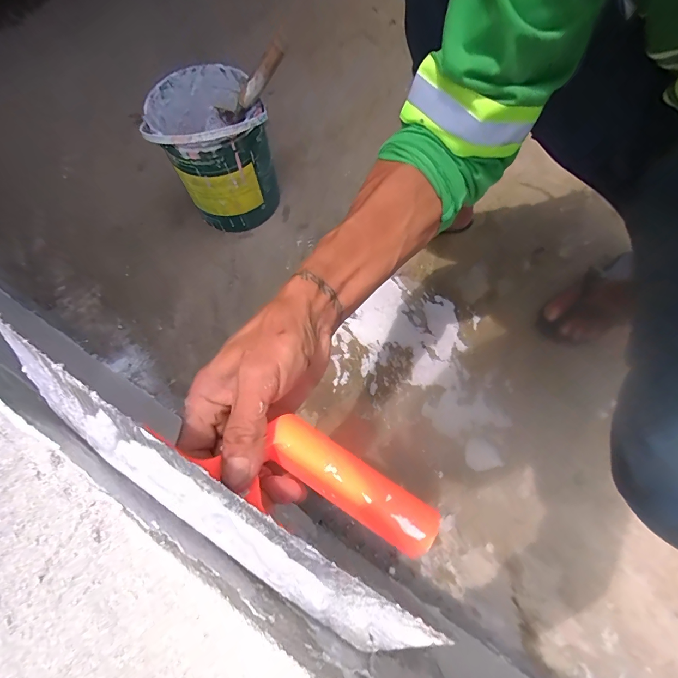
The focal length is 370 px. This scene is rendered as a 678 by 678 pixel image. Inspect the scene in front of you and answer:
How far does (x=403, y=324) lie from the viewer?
64.6 cm

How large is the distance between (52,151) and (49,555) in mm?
1381

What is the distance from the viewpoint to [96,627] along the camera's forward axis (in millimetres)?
182

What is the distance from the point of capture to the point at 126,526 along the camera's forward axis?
0.20 meters

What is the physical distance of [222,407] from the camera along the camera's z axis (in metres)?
0.22

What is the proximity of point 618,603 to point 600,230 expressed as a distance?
61.9 cm

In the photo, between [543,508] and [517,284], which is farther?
[517,284]

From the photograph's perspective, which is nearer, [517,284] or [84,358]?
[84,358]

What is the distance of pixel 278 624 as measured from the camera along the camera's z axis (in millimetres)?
193

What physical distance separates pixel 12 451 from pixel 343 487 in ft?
0.63

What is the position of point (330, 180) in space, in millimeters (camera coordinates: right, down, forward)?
(-18, -323, 753)

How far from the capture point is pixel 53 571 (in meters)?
0.19

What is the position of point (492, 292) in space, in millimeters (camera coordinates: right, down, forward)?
(276, -83, 665)

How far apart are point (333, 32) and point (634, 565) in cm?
118.5

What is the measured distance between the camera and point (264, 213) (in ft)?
2.30

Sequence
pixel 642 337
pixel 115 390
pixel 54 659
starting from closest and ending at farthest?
1. pixel 54 659
2. pixel 642 337
3. pixel 115 390

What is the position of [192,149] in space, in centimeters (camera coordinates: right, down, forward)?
(-21.1, -27.1, 53.1)

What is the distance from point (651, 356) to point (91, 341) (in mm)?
764

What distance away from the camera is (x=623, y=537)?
0.51 metres

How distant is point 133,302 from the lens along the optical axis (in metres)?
0.65

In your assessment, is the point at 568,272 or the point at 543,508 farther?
the point at 568,272

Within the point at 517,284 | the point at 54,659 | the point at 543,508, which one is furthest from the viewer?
the point at 517,284

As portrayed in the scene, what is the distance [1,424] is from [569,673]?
2.127ft
